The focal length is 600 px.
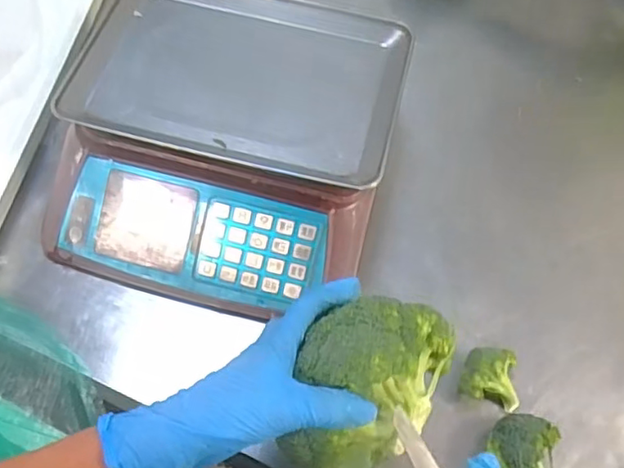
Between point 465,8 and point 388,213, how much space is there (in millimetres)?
377

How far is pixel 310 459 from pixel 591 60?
2.261 ft

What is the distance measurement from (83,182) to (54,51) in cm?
21.7

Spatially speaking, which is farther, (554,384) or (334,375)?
(554,384)

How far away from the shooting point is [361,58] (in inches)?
25.66

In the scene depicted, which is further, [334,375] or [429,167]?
[429,167]

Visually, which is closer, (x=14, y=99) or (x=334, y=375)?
(x=334, y=375)

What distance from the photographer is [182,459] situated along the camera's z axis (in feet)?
1.124

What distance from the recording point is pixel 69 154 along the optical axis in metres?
0.615

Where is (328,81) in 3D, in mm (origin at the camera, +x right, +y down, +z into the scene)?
(16, -158, 639)

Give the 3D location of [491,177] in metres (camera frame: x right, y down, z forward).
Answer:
(0.202, -0.062, 0.703)

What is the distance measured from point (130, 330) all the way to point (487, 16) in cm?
65.0

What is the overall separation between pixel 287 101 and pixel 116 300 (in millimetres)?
269

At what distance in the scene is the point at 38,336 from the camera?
54.3 centimetres

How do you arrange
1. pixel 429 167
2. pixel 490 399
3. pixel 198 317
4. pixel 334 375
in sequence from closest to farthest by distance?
pixel 334 375 → pixel 490 399 → pixel 198 317 → pixel 429 167

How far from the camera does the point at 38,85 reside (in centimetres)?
67.2

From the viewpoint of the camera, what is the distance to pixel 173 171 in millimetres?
589

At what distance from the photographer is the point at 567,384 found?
597 mm

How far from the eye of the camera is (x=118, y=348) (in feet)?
1.885

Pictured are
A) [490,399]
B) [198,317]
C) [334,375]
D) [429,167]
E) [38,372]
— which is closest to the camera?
[334,375]

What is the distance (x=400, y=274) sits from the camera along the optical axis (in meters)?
0.639

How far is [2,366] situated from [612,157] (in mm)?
701

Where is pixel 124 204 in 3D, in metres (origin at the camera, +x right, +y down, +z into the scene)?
(-0.187, -0.029, 0.589)
